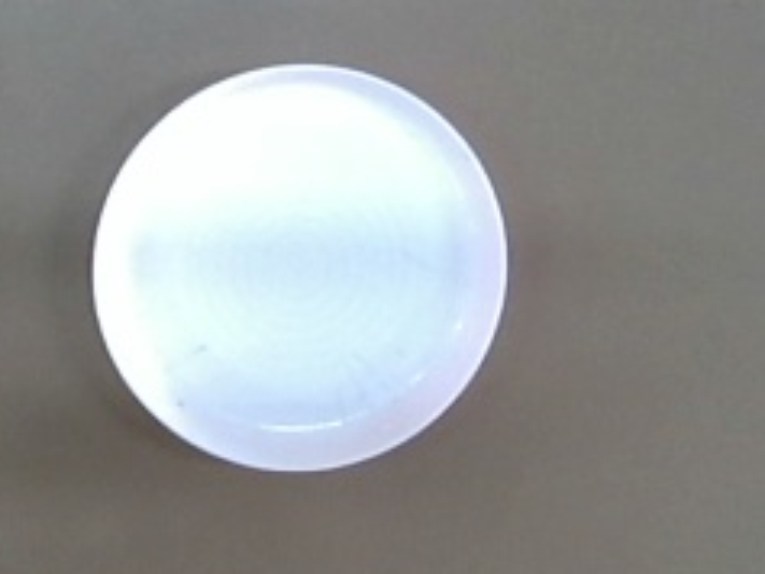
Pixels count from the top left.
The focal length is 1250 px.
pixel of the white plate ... (298,272)
